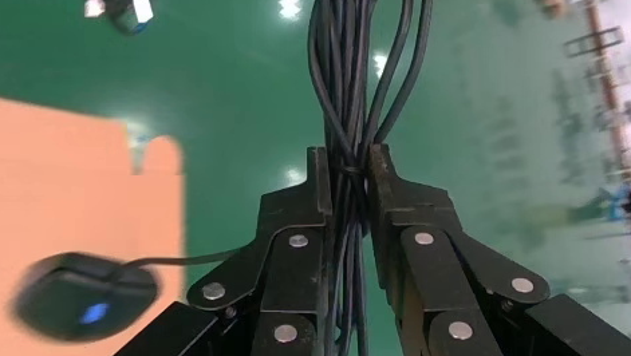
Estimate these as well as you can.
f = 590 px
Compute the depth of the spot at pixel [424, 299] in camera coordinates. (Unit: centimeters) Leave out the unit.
9.5
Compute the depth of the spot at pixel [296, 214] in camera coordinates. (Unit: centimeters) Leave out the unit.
12.3
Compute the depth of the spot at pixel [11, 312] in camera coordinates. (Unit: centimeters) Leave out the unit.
42.7
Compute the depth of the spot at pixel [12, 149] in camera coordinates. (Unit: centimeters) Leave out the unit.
44.9
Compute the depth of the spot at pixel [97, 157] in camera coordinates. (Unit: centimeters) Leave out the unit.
49.8
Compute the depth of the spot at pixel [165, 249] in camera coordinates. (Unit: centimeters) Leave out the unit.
53.2
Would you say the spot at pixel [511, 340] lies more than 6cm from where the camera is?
Yes.
